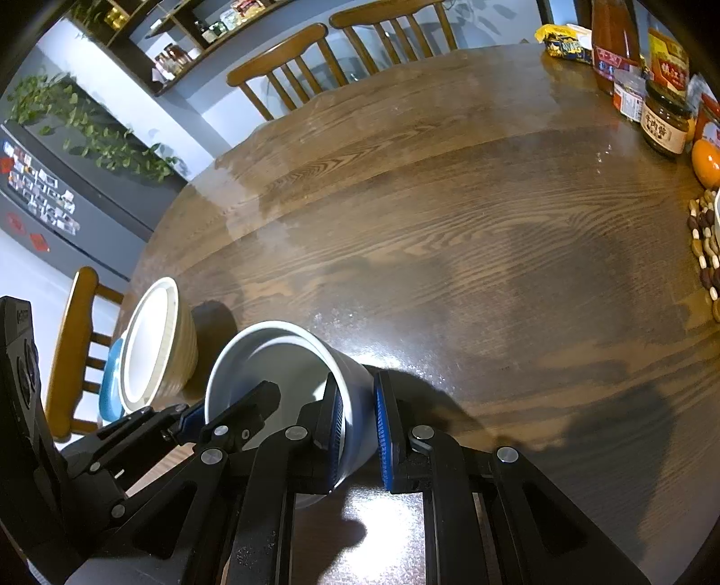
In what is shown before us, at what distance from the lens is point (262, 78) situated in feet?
2.740

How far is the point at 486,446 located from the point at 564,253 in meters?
0.125

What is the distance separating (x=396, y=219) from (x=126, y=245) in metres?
1.332

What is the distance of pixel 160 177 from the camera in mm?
973

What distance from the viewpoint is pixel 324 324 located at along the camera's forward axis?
193 mm

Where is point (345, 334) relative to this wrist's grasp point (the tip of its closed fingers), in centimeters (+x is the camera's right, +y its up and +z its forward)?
(-0.9, 1.9, 5.3)

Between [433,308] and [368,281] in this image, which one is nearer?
[433,308]

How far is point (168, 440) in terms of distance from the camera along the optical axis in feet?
0.359

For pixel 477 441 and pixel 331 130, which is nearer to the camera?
pixel 477 441

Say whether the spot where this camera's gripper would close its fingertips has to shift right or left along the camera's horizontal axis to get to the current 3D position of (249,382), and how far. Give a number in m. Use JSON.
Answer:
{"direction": "left", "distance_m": 0.059}

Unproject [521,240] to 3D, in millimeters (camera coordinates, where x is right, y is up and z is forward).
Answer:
(107, 44, 154)

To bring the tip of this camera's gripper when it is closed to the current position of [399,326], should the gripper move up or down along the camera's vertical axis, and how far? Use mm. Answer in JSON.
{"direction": "up", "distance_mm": 25}

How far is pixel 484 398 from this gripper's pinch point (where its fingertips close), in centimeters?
6.7

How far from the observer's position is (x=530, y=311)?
0.136 m

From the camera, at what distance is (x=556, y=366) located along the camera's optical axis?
0.118 m

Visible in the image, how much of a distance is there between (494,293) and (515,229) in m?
0.050

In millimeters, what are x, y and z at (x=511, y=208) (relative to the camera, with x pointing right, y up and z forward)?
(109, 70, 165)

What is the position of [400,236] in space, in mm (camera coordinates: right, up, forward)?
(31, 51, 195)

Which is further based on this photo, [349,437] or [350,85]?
[350,85]

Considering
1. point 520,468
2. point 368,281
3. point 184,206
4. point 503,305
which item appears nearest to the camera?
point 520,468

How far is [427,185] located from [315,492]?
8.54 inches

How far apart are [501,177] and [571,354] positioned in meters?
0.141

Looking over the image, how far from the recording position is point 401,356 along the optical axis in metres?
0.160

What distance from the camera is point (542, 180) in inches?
6.37

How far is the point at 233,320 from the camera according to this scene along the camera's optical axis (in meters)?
0.239

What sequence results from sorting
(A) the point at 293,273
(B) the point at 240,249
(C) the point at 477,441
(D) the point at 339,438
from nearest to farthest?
(D) the point at 339,438, (C) the point at 477,441, (A) the point at 293,273, (B) the point at 240,249

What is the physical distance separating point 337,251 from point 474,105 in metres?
0.233
